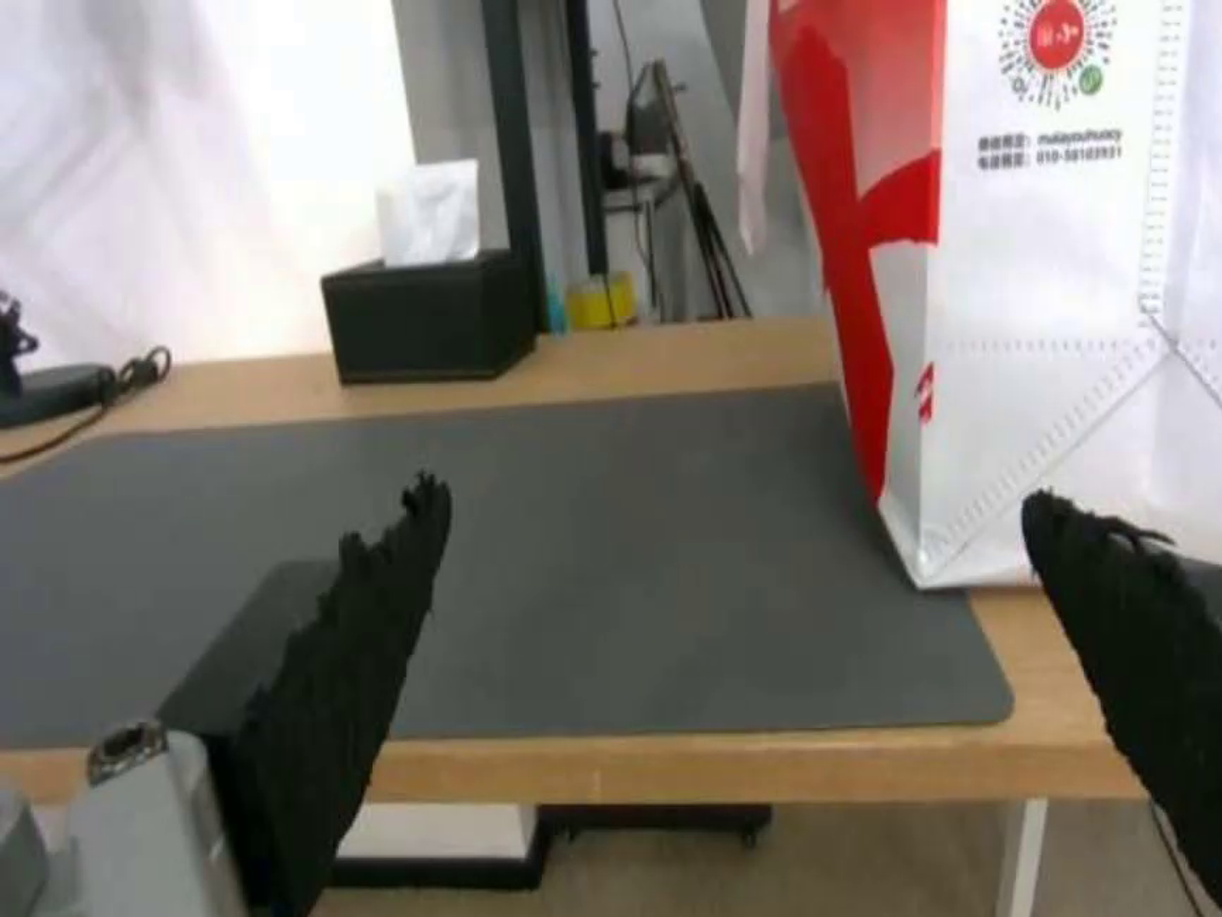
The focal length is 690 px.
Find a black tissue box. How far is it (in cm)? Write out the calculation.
Position in the image: (425, 322)
Endpoints: (328, 329), (533, 309)
Span in the image = √((533 − 328)² + (329 − 309)²) = 206 px
True span ≈ 23.1 cm
Distance from the camera = focal length × true span ÷ span in the image = 690 × 23.1 ÷ 206 = 77.4 cm
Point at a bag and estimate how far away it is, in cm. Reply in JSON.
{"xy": [1084, 202], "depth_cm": 30.3}
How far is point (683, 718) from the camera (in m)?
0.316
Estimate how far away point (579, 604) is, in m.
0.394
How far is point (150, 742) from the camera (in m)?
0.070
